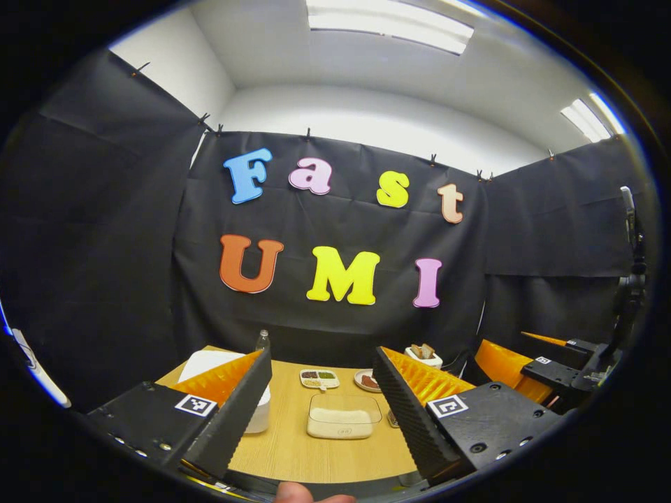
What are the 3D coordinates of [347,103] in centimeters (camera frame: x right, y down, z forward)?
(9.3, -126.4, 133.7)

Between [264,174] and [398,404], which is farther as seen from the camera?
[264,174]

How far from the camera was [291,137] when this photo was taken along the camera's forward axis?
3.473ft

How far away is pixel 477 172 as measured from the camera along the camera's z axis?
118.5cm

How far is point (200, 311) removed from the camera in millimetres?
918

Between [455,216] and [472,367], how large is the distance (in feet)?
3.06

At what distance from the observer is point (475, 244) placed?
3.450ft

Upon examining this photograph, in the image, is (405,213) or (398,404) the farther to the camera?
(405,213)

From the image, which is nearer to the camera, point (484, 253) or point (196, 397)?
point (196, 397)

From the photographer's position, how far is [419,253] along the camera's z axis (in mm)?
1100

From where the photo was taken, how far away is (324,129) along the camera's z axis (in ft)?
3.59

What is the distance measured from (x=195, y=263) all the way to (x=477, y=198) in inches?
62.42

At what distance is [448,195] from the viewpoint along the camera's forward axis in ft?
3.68

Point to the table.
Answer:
[297, 447]

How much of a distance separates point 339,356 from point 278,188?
3.288ft

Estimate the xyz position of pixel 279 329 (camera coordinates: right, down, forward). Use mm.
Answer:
(-262, 419, 978)

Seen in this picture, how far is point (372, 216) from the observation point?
3.577ft

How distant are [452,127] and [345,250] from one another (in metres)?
1.52
